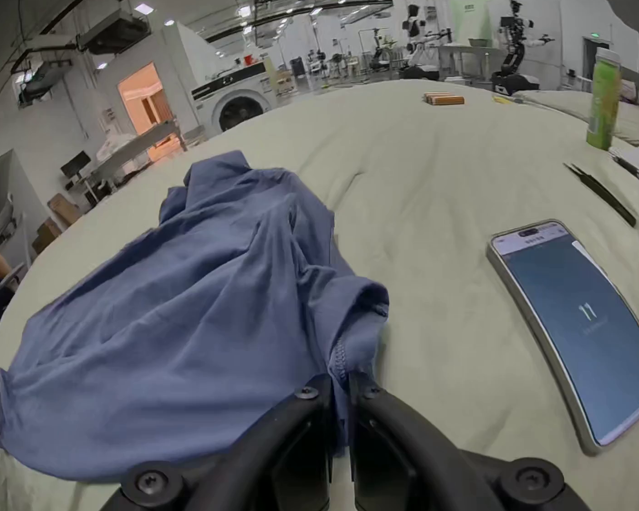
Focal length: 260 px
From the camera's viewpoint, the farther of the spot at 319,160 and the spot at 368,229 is the spot at 319,160.
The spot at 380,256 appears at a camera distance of 7.1 inches.
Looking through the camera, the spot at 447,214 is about 7.6 inches away.
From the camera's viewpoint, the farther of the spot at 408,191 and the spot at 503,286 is the spot at 408,191.
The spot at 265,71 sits 62.2 inches from the camera.
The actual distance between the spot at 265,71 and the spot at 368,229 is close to 77.4 inches.
